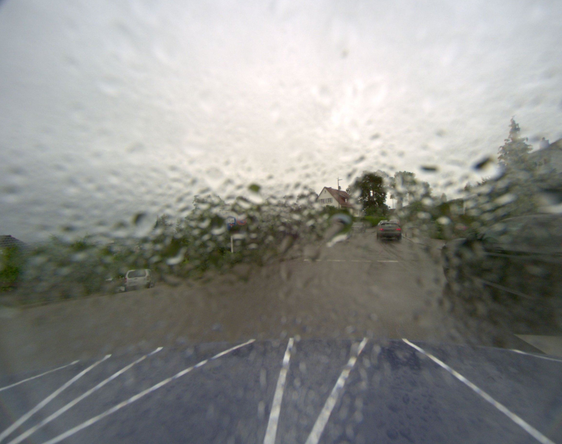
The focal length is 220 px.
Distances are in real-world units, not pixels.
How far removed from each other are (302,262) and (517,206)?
1324 cm

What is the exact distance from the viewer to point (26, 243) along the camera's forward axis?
21.1 metres

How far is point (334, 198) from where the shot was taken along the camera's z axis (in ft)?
172

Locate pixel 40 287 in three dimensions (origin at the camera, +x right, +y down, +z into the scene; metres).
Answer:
(-11.99, 3.31, 11.62)

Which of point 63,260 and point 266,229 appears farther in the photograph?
point 63,260

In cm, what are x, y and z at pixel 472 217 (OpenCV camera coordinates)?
(1217, -25, 1332)

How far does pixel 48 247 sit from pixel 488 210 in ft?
91.2

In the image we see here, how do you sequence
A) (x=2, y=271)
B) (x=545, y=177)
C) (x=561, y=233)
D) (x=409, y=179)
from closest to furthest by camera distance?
(x=561, y=233), (x=2, y=271), (x=545, y=177), (x=409, y=179)

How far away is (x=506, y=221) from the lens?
12.4 metres

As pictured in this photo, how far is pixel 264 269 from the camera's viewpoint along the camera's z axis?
353 inches

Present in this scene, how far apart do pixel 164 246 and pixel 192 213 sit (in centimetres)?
1518

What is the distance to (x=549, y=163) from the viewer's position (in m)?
18.0

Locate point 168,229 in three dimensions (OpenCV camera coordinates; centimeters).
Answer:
(-3117, 217, 6325)

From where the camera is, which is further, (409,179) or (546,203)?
(409,179)

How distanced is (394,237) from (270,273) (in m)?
12.5

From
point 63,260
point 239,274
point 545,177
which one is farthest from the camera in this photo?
point 545,177

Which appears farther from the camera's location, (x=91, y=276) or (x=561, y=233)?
(x=91, y=276)

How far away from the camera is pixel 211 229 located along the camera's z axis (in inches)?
401

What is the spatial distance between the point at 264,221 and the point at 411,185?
263ft

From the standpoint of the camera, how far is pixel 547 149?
1696 centimetres

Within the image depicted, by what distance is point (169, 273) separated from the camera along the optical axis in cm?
5741

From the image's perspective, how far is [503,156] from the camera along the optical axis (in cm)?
1843

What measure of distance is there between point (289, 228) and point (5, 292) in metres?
12.6
